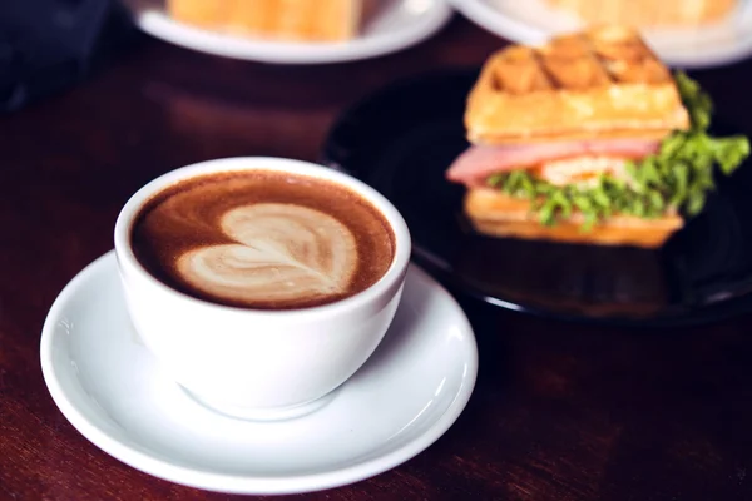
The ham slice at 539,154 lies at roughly 63 cm from the camera.
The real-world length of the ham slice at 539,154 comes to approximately 10 cm.
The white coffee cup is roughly 9 cm across.
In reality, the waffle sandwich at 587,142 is 13 cm wide.
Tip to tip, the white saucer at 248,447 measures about 14 cm.
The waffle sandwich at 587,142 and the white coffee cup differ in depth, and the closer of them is the white coffee cup.
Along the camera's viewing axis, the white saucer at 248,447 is 44 cm out.
